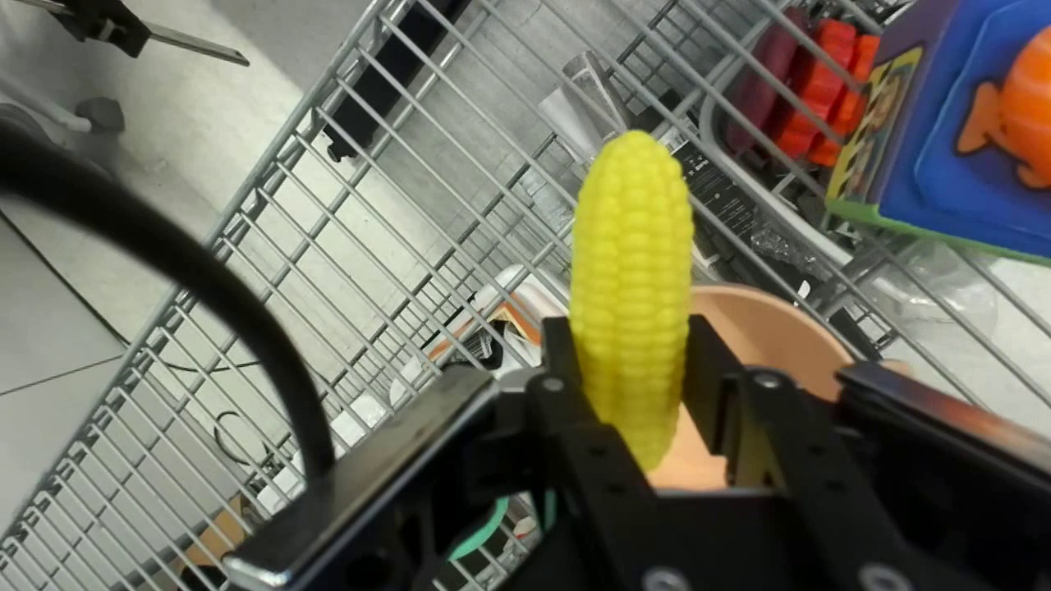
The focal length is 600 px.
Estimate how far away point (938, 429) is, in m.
0.110
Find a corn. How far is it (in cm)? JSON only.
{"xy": [633, 231], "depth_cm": 14.8}
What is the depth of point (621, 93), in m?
0.890
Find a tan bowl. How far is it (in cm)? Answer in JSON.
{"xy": [775, 337], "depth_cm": 25.3}
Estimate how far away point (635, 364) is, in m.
0.154
